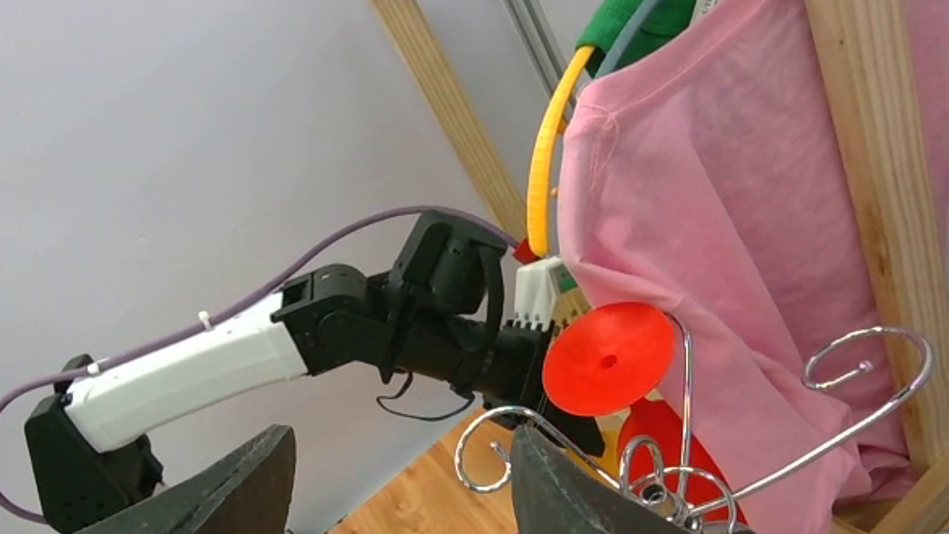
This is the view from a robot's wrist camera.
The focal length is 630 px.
Is the gripper going to be short of the disc near <615, 354> even after moving 24 centimeters in the direction it points? (yes/no)
no
Which direction, left or right, aligns the end effector with the disc near <615, 354>?
With respect to the fingers, the disc near <615, 354> is located on the right.
What lateral correction lines the TCP up with the pink garment near <704, 205>?
I need to move sideways to line up with the pink garment near <704, 205>, and the move is 16.1 centimeters right.
What's the distance from my viewpoint to the slanting wooden post near <857, 15>?
Measured from the camera, the slanting wooden post near <857, 15> is 32.4 centimeters away.
How far in front of the end effector tip, along its axis, is the pink garment near <704, 205>?
Along where the gripper points, the separation between its tips and the pink garment near <704, 205> is 21.1 centimeters.
gripper to the slanting wooden post near <857, 15>: go left or go right?
The slanting wooden post near <857, 15> lies to the gripper's right.
